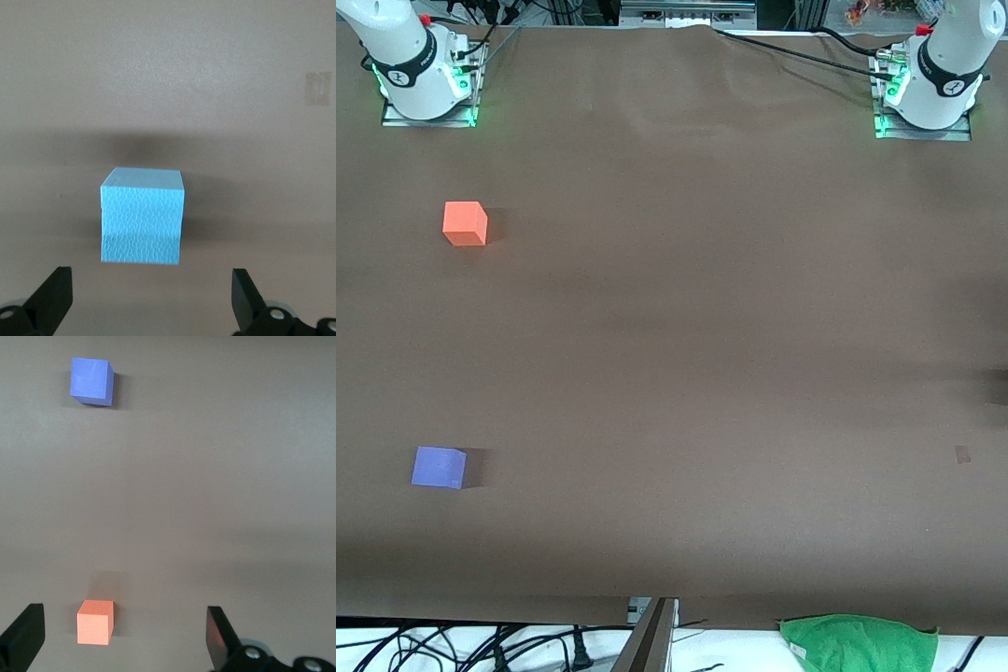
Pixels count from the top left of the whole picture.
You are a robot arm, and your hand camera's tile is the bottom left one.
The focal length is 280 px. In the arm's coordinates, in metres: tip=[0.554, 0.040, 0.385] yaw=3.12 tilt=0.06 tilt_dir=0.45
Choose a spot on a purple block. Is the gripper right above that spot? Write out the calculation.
Purple block: pixel (92, 380)
Where the gripper would land: (149, 512)
Gap right in the image ~ -0.088 m
Gap up in the image ~ 0.227 m
Image right, in the arm's axes = (cos(yaw), sin(yaw)) = (cos(3.12), sin(3.12)) = (-1.000, 0.022)
Image up, in the arm's axes = (-sin(yaw), cos(yaw)) = (-0.022, -1.000)
Move = gap right * image right + gap up * image up = -0.088 * (-1.000, 0.022) + 0.227 * (-0.022, -1.000) = (0.083, -0.229) m
New position = tip + move = (0.554, 0.040) + (0.083, -0.229) = (0.637, -0.189) m
Length of the move = sqrt(0.083**2 + (-0.229)**2) = 0.244 m
Lined up (within 0.02 m)? 0.244 >= 0.02, so no
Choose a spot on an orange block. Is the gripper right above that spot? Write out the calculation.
Orange block: pixel (95, 621)
Where the gripper would land: (149, 512)
Gap right in the image ~ -0.104 m
Gap up in the image ~ -0.204 m
Image right, in the arm's axes = (cos(yaw), sin(yaw)) = (cos(3.12), sin(3.12)) = (-1.000, 0.022)
Image up, in the arm's axes = (-sin(yaw), cos(yaw)) = (-0.022, -1.000)
Move = gap right * image right + gap up * image up = -0.104 * (-1.000, 0.022) + (-0.204) * (-0.022, -1.000) = (0.108, 0.202) m
New position = tip + move = (0.554, 0.040) + (0.108, 0.202) = (0.662, 0.242) m
Length of the move = sqrt(0.108**2 + 0.202**2) = 0.229 m
Lined up (within 0.02 m)? 0.229 >= 0.02, so no
